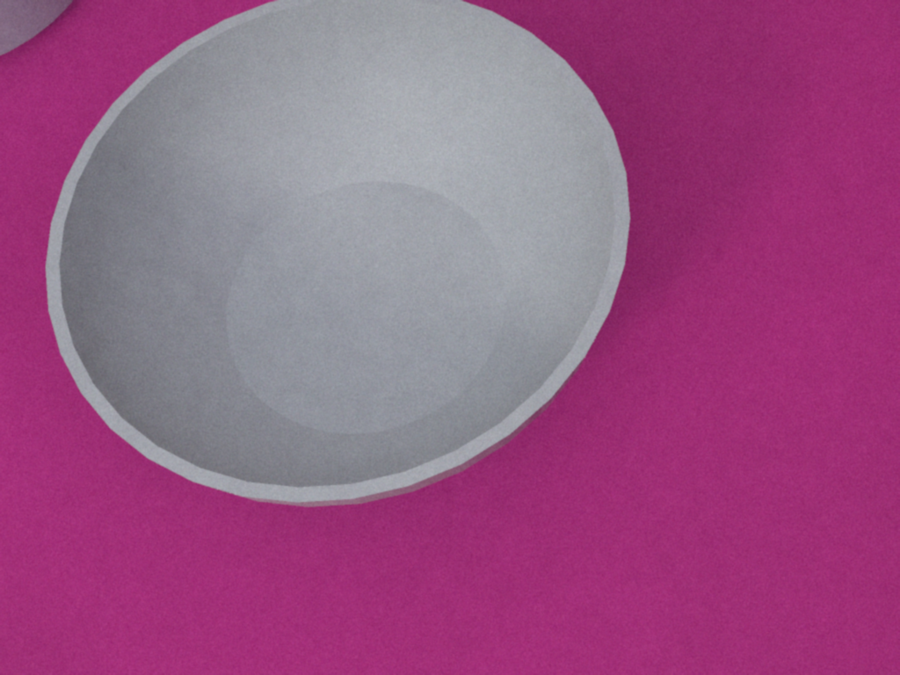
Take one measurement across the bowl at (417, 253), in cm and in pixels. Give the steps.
Actual span ≈ 12.2 cm
Edge pixels: (47, 253), (625, 253)
Apparent span = 625 - 47 = 578 px
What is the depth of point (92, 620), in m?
0.301
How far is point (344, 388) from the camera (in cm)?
31.3
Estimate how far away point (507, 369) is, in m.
0.304
